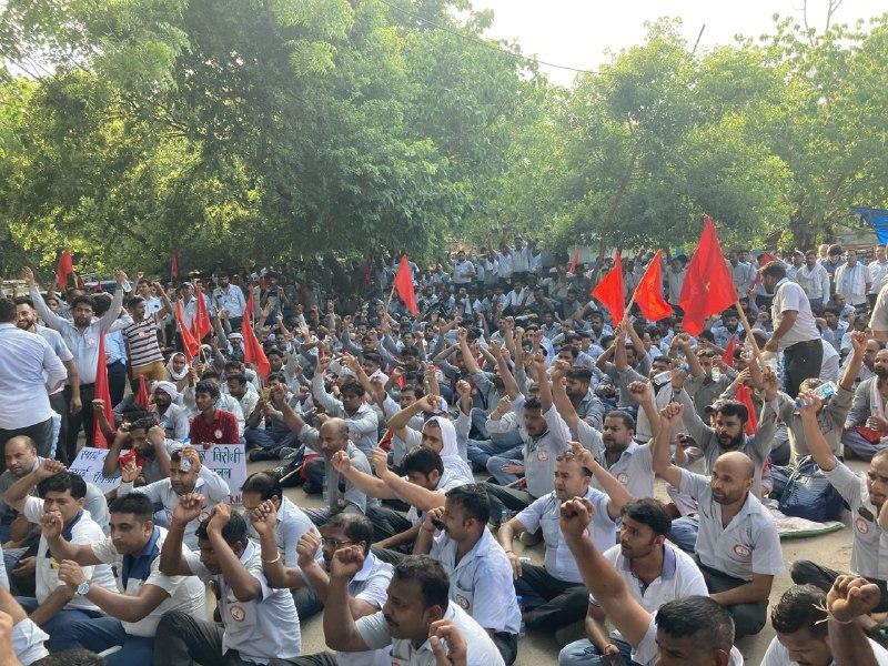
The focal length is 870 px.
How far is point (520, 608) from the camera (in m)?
4.934
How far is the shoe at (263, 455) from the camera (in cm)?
925.0
